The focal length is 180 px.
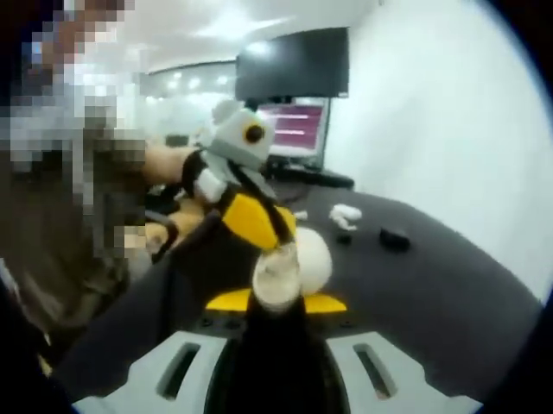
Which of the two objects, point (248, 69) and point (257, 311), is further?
point (248, 69)

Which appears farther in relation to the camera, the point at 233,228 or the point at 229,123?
the point at 229,123

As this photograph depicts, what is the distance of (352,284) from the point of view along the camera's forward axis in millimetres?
155

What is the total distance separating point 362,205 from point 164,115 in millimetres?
3325

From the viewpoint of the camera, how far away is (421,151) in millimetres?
602

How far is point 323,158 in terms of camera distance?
2355 mm

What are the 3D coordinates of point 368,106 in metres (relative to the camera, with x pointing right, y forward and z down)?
(0.678, 1.095, -0.763)

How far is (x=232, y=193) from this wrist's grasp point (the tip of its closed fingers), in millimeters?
85

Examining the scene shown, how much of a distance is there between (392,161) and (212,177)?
100.8 cm

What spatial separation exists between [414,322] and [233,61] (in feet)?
11.477

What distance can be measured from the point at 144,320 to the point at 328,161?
2.289 metres

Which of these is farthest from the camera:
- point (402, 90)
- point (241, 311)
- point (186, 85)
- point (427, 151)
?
point (186, 85)

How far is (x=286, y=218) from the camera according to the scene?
0.551 ft

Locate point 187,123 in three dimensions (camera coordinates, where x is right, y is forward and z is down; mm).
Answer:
(-1486, 2538, -1400)

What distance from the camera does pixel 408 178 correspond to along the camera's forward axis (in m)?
0.711

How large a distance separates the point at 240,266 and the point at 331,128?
7.603ft

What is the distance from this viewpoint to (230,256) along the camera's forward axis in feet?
0.584

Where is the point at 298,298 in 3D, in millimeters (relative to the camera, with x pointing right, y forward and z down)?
(11, 92, 50)

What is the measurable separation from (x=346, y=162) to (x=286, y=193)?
1.273 metres

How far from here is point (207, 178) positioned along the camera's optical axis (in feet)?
0.516

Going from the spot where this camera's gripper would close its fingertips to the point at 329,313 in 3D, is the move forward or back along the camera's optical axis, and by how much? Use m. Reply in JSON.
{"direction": "back", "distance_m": 0.050}

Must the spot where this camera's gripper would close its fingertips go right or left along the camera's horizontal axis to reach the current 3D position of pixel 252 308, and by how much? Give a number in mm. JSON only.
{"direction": "left", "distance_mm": 25}

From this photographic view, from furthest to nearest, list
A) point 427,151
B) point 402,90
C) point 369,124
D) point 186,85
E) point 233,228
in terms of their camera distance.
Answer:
point 186,85 → point 369,124 → point 402,90 → point 427,151 → point 233,228

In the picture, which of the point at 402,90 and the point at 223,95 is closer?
the point at 402,90

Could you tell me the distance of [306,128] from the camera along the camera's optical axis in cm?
74.4

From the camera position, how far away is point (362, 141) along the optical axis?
48.60 inches

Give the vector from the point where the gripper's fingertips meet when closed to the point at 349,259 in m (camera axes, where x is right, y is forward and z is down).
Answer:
(0.074, 0.073, 0.005)
